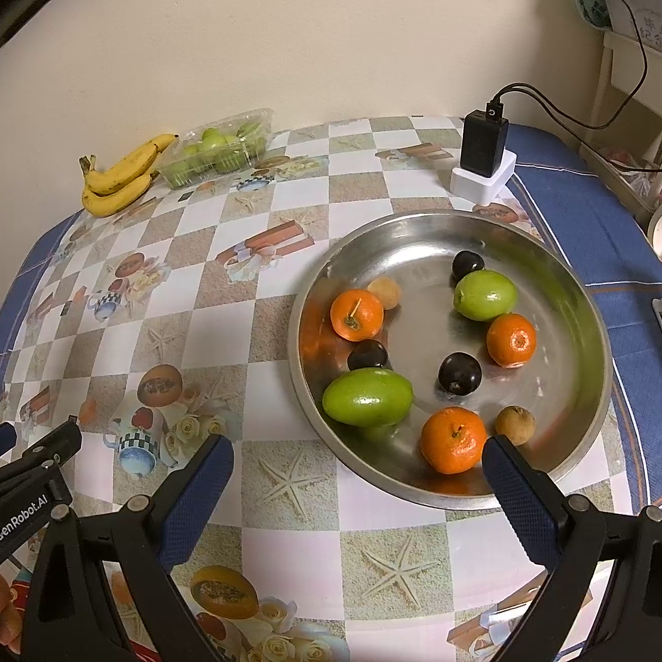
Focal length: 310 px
**Question:** To put the metal tray at (564, 385) where the green fruit at (366, 396) is, should it go right or left in the photo?
Options: right | left
**Answer:** left

**Question:** Does the green fruit at (366, 396) measure over 6 cm across?
Options: Yes | No
**Answer:** No

